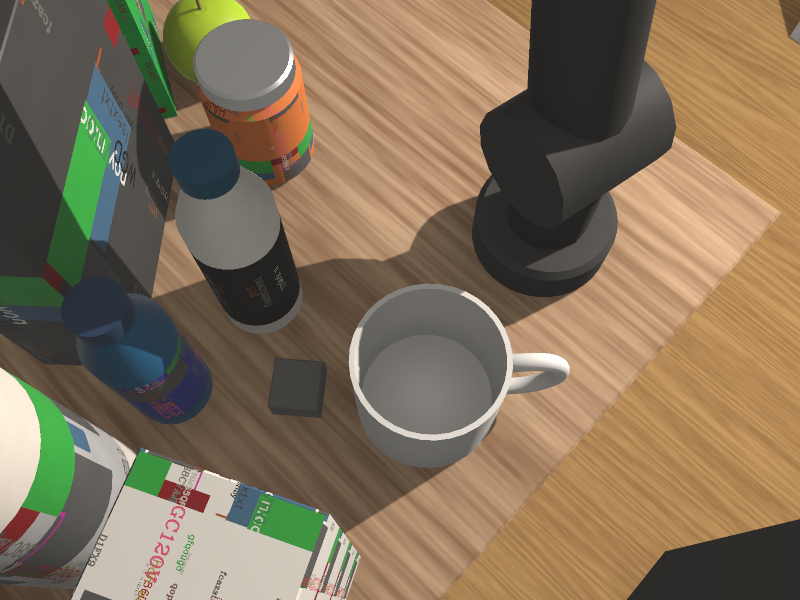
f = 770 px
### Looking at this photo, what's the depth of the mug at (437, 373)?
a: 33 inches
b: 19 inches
b

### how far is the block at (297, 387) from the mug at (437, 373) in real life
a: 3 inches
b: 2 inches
a

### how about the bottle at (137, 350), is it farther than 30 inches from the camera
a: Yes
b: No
b

